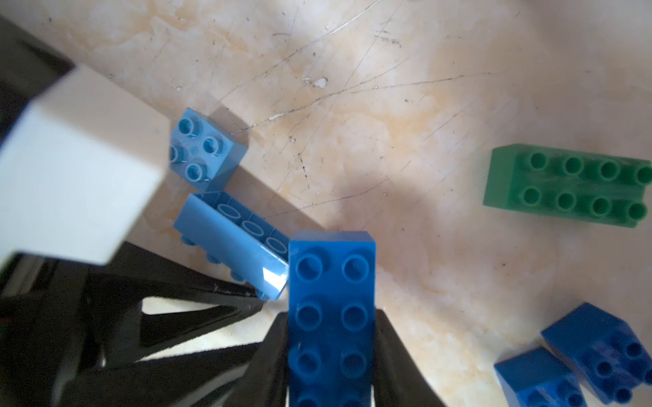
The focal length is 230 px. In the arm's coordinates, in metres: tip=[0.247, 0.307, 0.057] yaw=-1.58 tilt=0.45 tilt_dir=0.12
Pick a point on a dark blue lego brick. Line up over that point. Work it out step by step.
Dark blue lego brick: pixel (331, 268)
Going straight down, the gripper lands at: (328, 330)
Offset right in the picture ≈ 0.002 m
Offset up in the picture ≈ 0.028 m
Picture right, in the arm's axes = (cos(yaw), sin(yaw)) = (cos(-1.58), sin(-1.58)) = (-0.009, -1.000)
Picture up, in the arm's axes = (-sin(yaw), cos(yaw)) = (1.000, -0.009)
Move = offset right × picture right + offset up × picture up = 0.002 × (-0.009, -1.000) + 0.028 × (1.000, -0.009) = (0.028, -0.002) m
New position = tip + move = (0.247, 0.307) + (0.028, -0.002) = (0.275, 0.305) m
Distance to move = √(0.028² + (-0.002)²) = 0.028 m
Lined up to begin with (within 0.02 m)? 0.028 ≥ 0.02, so no
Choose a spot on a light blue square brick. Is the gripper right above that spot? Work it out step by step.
Light blue square brick: pixel (204, 151)
Going straight down, the gripper lands at: (328, 330)
Offset right in the picture ≈ -0.068 m
Offset up in the picture ≈ 0.074 m
Picture right, in the arm's axes = (cos(yaw), sin(yaw)) = (cos(-1.58), sin(-1.58)) = (-0.009, -1.000)
Picture up, in the arm's axes = (-sin(yaw), cos(yaw)) = (1.000, -0.009)
Move = offset right × picture right + offset up × picture up = -0.068 × (-0.009, -1.000) + 0.074 × (1.000, -0.009) = (0.075, 0.067) m
New position = tip + move = (0.247, 0.307) + (0.075, 0.067) = (0.322, 0.374) m
Distance to move = √(0.075² + 0.067²) = 0.101 m
Lined up (within 0.02 m)? 0.101 ≥ 0.02, so no
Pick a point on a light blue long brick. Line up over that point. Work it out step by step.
Light blue long brick: pixel (229, 236)
Going straight down, the gripper lands at: (328, 330)
Offset right in the picture ≈ -0.050 m
Offset up in the picture ≈ 0.034 m
Picture right, in the arm's axes = (cos(yaw), sin(yaw)) = (cos(-1.58), sin(-1.58)) = (-0.009, -1.000)
Picture up, in the arm's axes = (-sin(yaw), cos(yaw)) = (1.000, -0.009)
Move = offset right × picture right + offset up × picture up = -0.050 × (-0.009, -1.000) + 0.034 × (1.000, -0.009) = (0.034, 0.050) m
New position = tip + move = (0.247, 0.307) + (0.034, 0.050) = (0.281, 0.357) m
Distance to move = √(0.034² + 0.050²) = 0.060 m
Lined up to begin with (within 0.02 m)? 0.060 ≥ 0.02, so no
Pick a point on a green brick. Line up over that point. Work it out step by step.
Green brick: pixel (564, 187)
Going straight down, the gripper lands at: (328, 330)
Offset right in the picture ≈ 0.115 m
Offset up in the picture ≈ 0.057 m
Picture right, in the arm's axes = (cos(yaw), sin(yaw)) = (cos(-1.58), sin(-1.58)) = (-0.009, -1.000)
Picture up, in the arm's axes = (-sin(yaw), cos(yaw)) = (1.000, -0.009)
Move = offset right × picture right + offset up × picture up = 0.115 × (-0.009, -1.000) + 0.057 × (1.000, -0.009) = (0.056, -0.116) m
New position = tip + move = (0.247, 0.307) + (0.056, -0.116) = (0.303, 0.191) m
Distance to move = √(0.056² + (-0.116)²) = 0.129 m
Lined up to begin with (within 0.02 m)? 0.129 ≥ 0.02, so no
